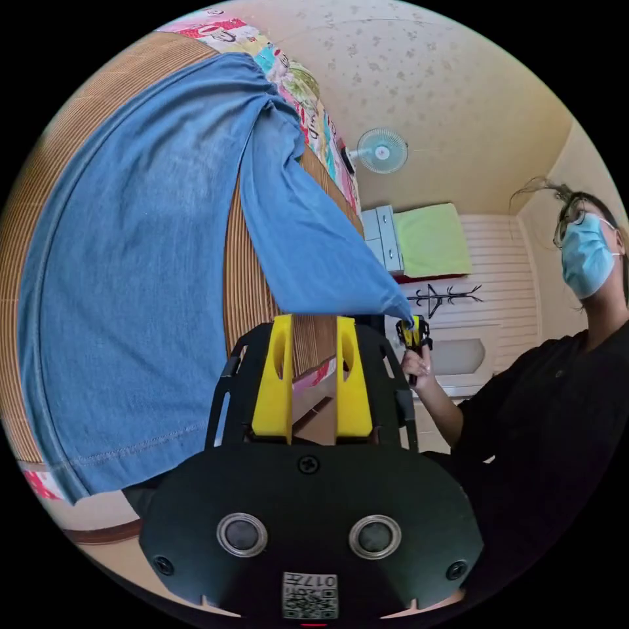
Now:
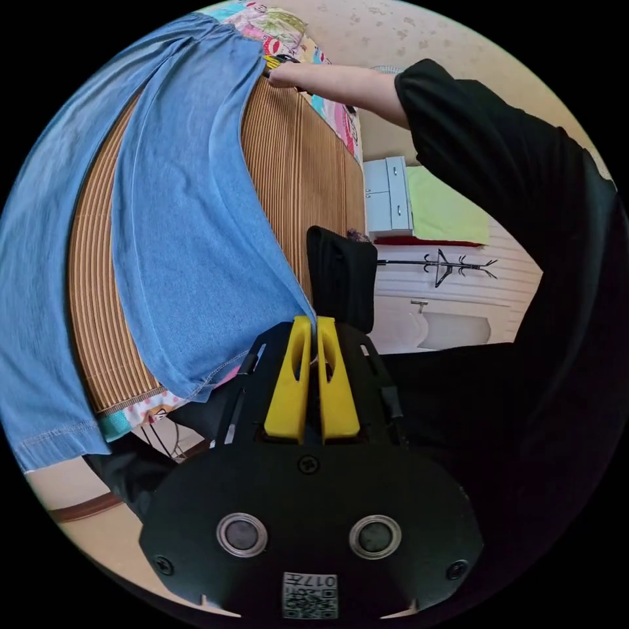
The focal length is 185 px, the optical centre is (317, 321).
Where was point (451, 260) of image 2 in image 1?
[440, 292]
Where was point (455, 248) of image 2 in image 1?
[443, 281]
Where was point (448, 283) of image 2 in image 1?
[439, 313]
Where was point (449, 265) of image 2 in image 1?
[439, 297]
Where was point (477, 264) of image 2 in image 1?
[464, 292]
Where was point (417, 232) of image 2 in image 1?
[407, 271]
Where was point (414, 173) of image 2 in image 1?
[401, 219]
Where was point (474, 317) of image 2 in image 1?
[467, 340]
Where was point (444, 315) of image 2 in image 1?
[439, 342]
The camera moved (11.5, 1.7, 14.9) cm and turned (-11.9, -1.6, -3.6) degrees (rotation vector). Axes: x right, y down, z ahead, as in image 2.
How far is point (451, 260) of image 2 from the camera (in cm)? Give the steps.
Match in image 1: (440, 292)
Lens distortion: too large to triangulate
Depth ≈ 153.3 cm
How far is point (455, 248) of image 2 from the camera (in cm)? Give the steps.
Match in image 1: (443, 281)
Lens distortion: too large to triangulate
Depth ≈ 148.6 cm
